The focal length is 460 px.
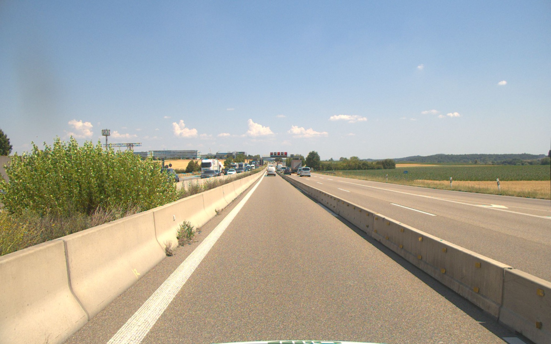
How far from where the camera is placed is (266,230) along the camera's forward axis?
11.9 meters

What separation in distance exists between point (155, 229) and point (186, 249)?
1.15m

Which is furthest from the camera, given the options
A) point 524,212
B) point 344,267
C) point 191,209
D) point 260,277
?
point 524,212

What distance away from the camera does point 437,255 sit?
6.83m

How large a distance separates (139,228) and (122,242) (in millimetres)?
860

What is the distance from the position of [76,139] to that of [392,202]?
16385mm

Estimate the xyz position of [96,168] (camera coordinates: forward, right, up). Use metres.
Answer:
(9.49, -3.77, 0.02)

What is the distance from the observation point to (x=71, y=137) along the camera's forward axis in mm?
9691

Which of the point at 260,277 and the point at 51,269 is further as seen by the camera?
the point at 260,277

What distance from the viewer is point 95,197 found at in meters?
8.83

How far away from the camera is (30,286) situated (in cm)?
384

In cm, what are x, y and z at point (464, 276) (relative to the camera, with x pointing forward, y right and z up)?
(585, 233, -129)

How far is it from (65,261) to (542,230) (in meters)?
12.1

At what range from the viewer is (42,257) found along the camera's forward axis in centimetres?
408

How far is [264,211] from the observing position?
17.6 metres

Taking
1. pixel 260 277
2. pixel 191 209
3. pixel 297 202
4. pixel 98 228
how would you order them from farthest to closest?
pixel 297 202
pixel 191 209
pixel 260 277
pixel 98 228

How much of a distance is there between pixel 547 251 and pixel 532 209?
11920mm

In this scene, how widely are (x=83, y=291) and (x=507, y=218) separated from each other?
14.6 meters

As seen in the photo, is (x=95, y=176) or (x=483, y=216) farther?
(x=483, y=216)

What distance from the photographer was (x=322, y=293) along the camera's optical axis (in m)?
5.88

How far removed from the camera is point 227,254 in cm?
850

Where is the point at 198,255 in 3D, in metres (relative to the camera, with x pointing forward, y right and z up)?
(8.38, -1.48, -1.48)

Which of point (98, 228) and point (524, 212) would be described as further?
point (524, 212)
